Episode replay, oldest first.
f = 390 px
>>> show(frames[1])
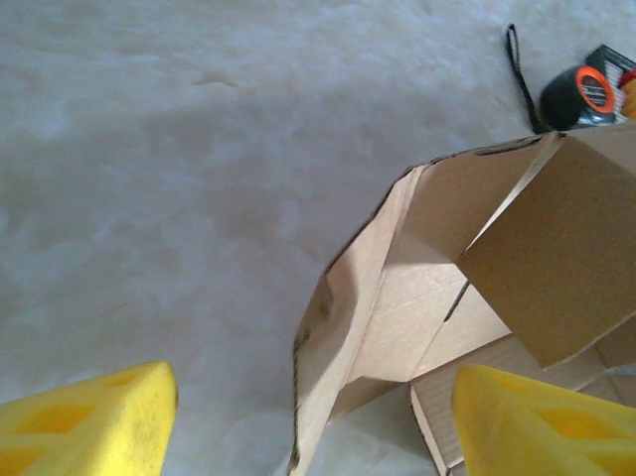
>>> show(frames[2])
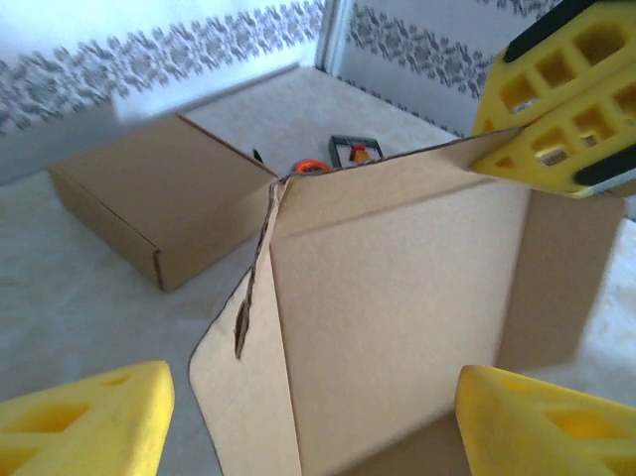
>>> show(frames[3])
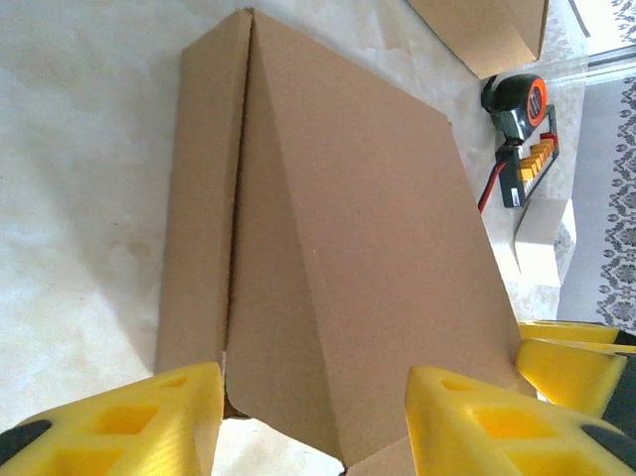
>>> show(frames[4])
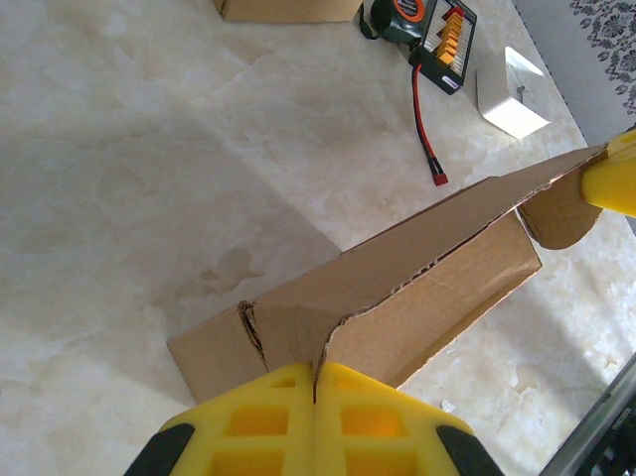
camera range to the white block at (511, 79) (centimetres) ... 45.8
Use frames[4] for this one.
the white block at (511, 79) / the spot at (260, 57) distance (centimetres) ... 30.5
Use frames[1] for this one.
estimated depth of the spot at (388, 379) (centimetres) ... 19.9
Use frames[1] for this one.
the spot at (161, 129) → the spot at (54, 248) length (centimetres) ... 8.8
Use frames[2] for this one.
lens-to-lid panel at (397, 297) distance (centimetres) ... 18.7
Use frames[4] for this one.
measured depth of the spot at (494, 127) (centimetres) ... 48.4
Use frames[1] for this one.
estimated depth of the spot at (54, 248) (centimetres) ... 18.6
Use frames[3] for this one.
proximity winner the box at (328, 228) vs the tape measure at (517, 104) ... box
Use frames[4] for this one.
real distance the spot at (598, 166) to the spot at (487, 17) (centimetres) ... 50.9
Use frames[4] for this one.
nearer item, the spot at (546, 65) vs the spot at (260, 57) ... spot at (260, 57)
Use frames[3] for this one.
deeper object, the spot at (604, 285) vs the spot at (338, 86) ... spot at (604, 285)
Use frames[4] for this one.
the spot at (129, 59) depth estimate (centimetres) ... 28.8
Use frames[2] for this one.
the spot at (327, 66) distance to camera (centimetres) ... 76.7
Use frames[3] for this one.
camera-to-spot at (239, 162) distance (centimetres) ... 14.5
